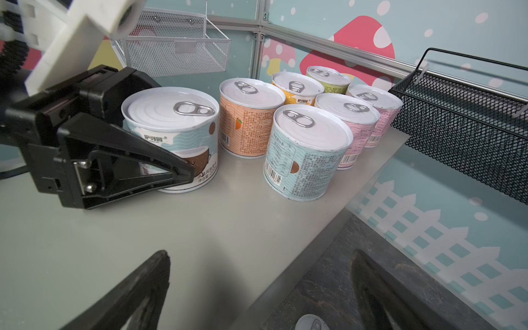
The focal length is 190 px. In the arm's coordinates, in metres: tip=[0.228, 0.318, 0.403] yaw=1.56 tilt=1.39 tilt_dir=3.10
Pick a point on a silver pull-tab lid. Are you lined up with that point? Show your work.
Silver pull-tab lid: at (202, 110)
Spot straight below the gripper: (247, 296)
Error right in the image ≈ -0.051 m
Error up in the image ≈ 0.108 m
Image right, in the arm's axes = (cos(yaw), sin(yaw)) = (cos(1.56), sin(1.56)) = (0.011, 1.000)
Image up, in the arm's axes = (-sin(yaw), cos(yaw)) = (-1.000, 0.011)
Move = error right · image right + error up · image up = -0.051 · (0.011, 1.000) + 0.108 · (-1.000, 0.011) = (-0.109, -0.050) m
Goal = tip + move = (0.228, 0.318) + (-0.109, -0.050) = (0.119, 0.268) m
Distance to move = √((-0.109)² + (-0.050)²) = 0.120 m
Lined up (within 0.02 m)? 0.120 ≥ 0.02, so no
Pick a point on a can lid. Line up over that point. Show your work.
Can lid: at (252, 93)
Spot straight below the gripper: (247, 296)
Error right in the image ≈ -0.009 m (measured parallel to the ground, though from here the point appears right of the landing spot)
Error up in the image ≈ 0.164 m
Image right, in the arm's axes = (cos(yaw), sin(yaw)) = (cos(1.56), sin(1.56)) = (0.011, 1.000)
Image up, in the arm's axes = (-sin(yaw), cos(yaw)) = (-1.000, 0.011)
Move = error right · image right + error up · image up = -0.009 · (0.011, 1.000) + 0.164 · (-1.000, 0.011) = (-0.164, -0.007) m
Goal = tip + move = (0.228, 0.318) + (-0.164, -0.007) = (0.064, 0.311) m
Distance to move = √((-0.164)² + (-0.007)²) = 0.164 m
Lined up to begin with (within 0.02 m)? 0.164 ≥ 0.02, so no
